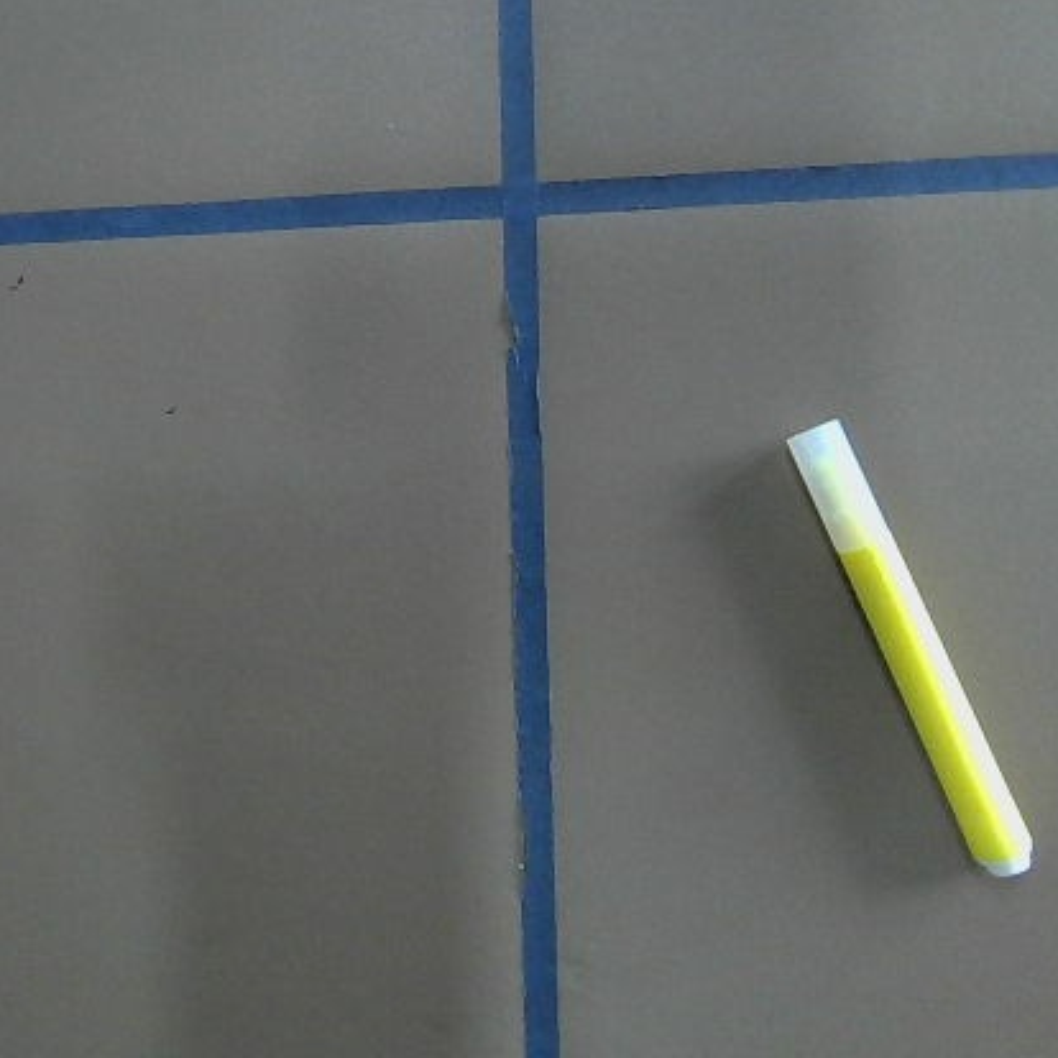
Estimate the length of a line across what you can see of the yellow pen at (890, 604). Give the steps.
True size ≈ 13.2 cm
Edges: (811, 431), (1013, 872)
Size in pixels = √((1013 - 811)² + (872 - 431)²) = 485 px
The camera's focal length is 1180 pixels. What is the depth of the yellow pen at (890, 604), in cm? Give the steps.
Distance from the camera = focal length × true size / size in pixels = 1180 × 13.2 / 485 = 32.1 cm
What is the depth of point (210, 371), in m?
0.365
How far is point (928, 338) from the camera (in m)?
0.341
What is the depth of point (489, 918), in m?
0.347
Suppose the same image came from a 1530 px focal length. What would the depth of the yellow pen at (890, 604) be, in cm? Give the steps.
Distance from the camera = focal length × true size / size in pixels = 1530 × 13.2 / 485 = 41.6 cm
